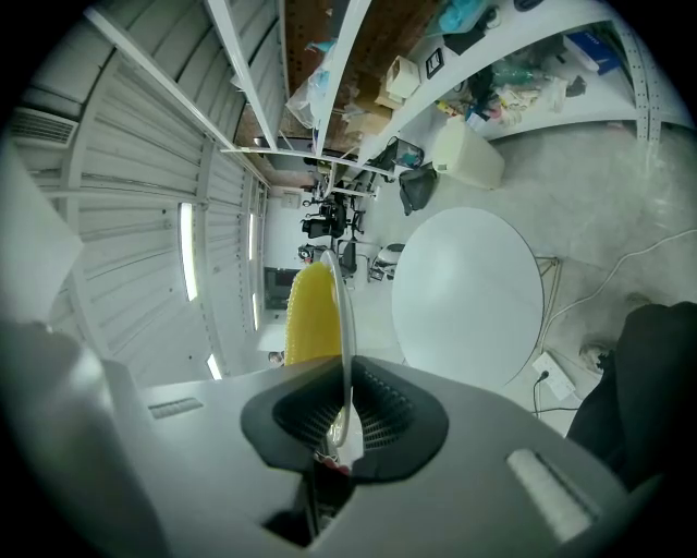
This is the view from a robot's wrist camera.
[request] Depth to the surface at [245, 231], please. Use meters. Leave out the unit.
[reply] 3.73
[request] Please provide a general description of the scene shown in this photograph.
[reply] The photograph is a sideways wide-angle view of an indoor workspace with pale ribbed surfaces and bright strip lights. Cluttered white shelving stands near a smooth, pale, rounded surface, and dark chairs are visible in the background. A gripper with black ridged fingers occupies the foreground, with a thin pale-rimmed object and something bright yellow between or just beyond its fingers.
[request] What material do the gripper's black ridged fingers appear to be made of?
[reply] They appear to be made of a flexible, rubber-like material.
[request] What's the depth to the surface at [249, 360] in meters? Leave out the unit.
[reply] 3.83
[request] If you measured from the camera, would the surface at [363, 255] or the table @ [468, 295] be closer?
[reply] table @ [468, 295]
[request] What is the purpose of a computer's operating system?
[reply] An operating system manages a computer's hardware and provides services to the programs that run on it.
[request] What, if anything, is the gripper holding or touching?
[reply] A thin, pale-rimmed object
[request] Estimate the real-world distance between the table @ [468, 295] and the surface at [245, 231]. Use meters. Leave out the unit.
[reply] 4.70
